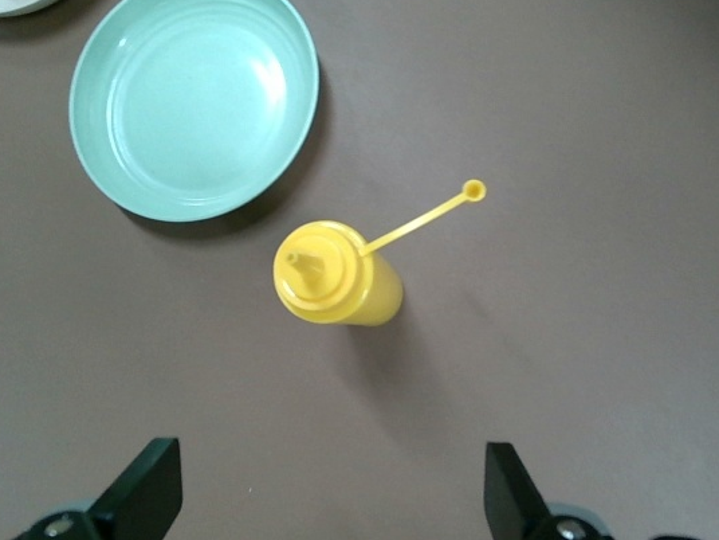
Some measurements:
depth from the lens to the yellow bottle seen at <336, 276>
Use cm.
22.3 centimetres, roughly.
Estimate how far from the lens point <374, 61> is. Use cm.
39.4 centimetres, roughly.
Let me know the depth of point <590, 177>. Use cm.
It's 35.6 centimetres away.
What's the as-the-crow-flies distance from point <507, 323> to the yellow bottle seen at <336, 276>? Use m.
I get 0.175 metres.
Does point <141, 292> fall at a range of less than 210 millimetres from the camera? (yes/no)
no
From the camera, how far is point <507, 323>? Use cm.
Close to 35.4 centimetres.
